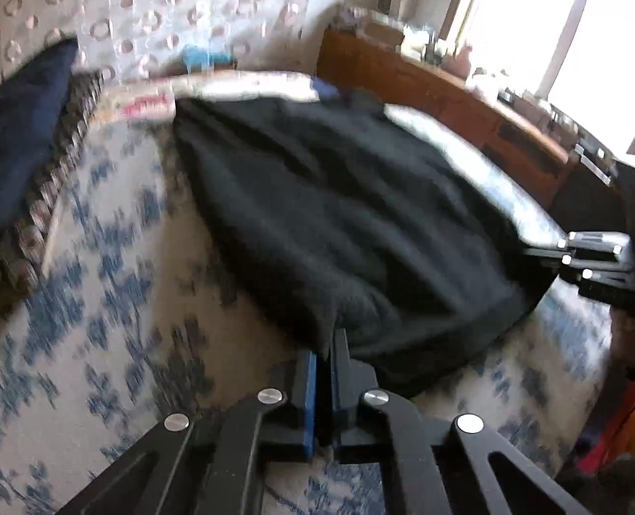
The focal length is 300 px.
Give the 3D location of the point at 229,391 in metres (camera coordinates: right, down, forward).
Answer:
(-0.038, 0.058, 0.119)

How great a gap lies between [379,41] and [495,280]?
1814 millimetres

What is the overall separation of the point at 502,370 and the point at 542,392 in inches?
1.65

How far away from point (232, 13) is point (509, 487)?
6.904 ft

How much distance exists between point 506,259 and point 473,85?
1.379 metres

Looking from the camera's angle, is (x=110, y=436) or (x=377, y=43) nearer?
(x=110, y=436)

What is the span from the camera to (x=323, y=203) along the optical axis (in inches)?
7.90

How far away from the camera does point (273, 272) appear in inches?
5.74

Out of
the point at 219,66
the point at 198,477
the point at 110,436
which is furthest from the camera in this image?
the point at 219,66

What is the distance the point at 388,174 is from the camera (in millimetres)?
227

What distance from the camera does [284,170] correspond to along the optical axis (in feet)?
0.718

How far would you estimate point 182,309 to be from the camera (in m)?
0.142

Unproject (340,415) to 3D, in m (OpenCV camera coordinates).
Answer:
(0.006, 0.040, 0.069)

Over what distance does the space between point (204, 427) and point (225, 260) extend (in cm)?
11.2

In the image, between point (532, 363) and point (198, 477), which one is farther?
point (532, 363)

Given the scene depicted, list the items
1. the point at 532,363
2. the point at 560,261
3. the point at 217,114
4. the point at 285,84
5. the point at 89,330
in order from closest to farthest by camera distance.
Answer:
1. the point at 89,330
2. the point at 532,363
3. the point at 560,261
4. the point at 217,114
5. the point at 285,84

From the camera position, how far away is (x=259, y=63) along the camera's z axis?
1682mm

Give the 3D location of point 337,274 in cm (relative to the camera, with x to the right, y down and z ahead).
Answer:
(1.0, 0.9, 15.7)

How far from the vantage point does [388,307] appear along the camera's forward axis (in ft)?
0.508

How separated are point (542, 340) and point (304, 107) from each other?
30.3 centimetres

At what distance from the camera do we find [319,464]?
0.353 ft

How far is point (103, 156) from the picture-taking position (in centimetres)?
20.9

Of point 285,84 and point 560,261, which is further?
point 285,84
